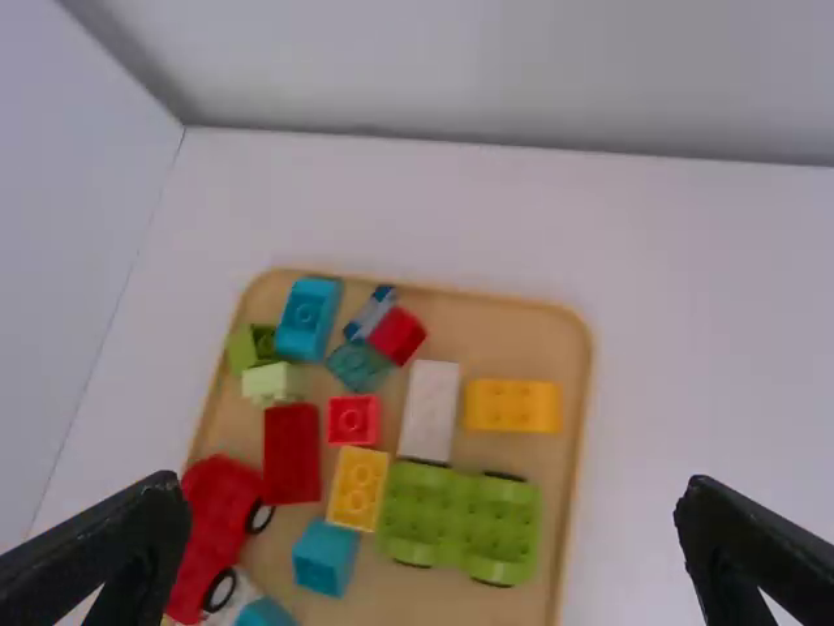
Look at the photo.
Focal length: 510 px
[request] If the yellow-orange brick near (359,488) is towed to the left on screen, is it being pulled toward the yellow brick near (512,406)?
1: no
2: yes
[reply] 1
[request] Reading the picture like a line of English text, which of the yellow-orange brick near (359,488) or the yellow brick near (512,406) would you reach first?
1: the yellow-orange brick
2: the yellow brick
[reply] 1
[request] To drag the wooden tray near (568,393) toward the middle of the image, which side of it do you hold, left or right?
1: right
2: left
[reply] 2
[request] Right or left: which direction should I push the wooden tray near (568,393) to widen its gap from the photo's centre line?
1: left
2: right
[reply] 2
